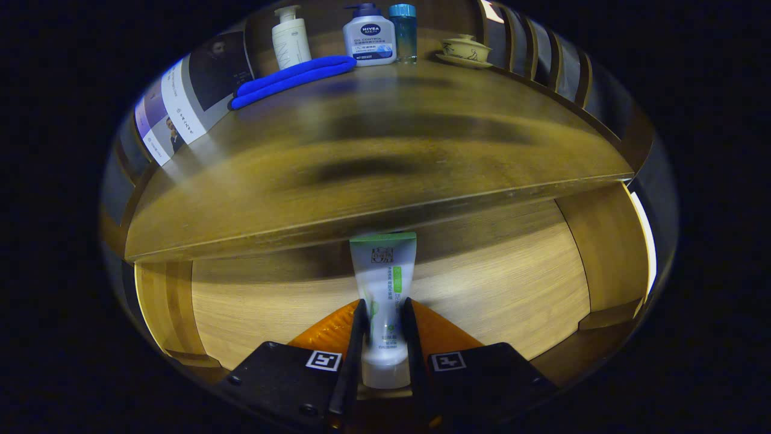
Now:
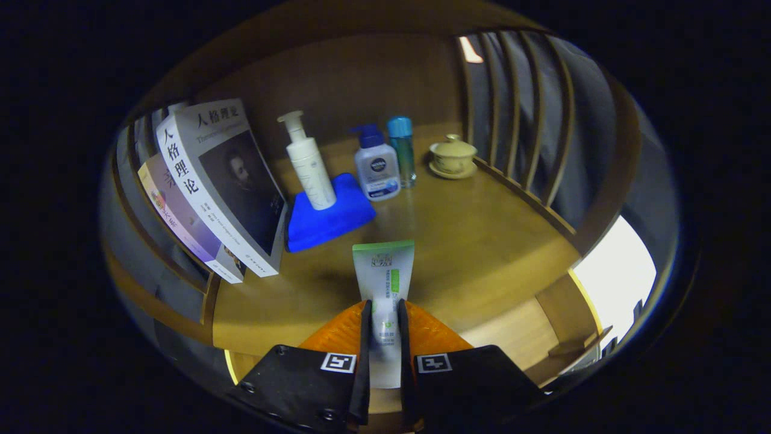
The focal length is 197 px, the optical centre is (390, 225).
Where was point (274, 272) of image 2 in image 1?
[203, 132]
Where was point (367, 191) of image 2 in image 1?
[352, 53]
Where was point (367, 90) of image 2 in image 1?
out of view
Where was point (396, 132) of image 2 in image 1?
[397, 12]
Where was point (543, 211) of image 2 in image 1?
[577, 110]
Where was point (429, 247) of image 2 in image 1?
[426, 86]
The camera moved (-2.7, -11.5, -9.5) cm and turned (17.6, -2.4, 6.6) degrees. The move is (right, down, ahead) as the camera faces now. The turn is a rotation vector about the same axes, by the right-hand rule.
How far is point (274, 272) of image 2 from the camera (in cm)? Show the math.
Match in image 1: (203, 132)
Lens distortion: too large to triangulate
Estimated depth ~ 22.5 cm
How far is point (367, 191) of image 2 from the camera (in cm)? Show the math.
Match in image 1: (352, 53)
Lens distortion: too large to triangulate
Estimated depth ~ 30.0 cm
